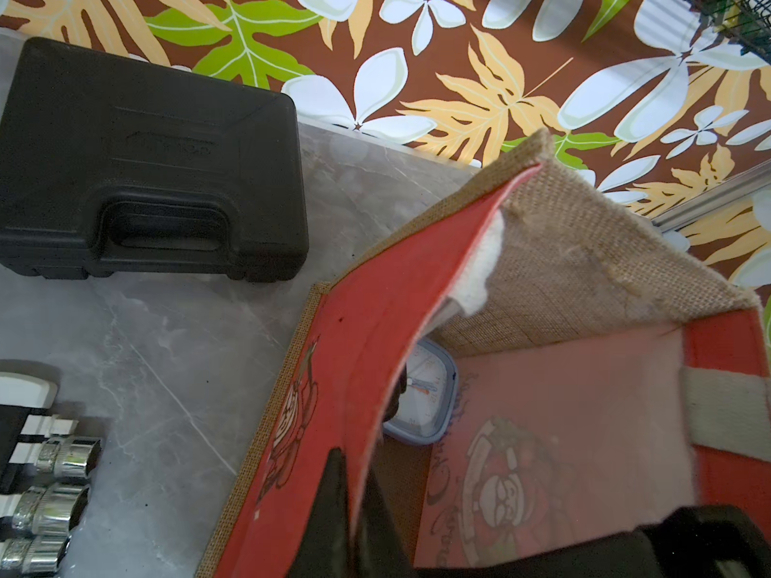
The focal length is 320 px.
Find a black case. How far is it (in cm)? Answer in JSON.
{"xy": [143, 171], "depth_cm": 26.1}
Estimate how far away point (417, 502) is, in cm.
30.0
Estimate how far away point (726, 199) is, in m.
0.633
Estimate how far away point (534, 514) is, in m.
0.202
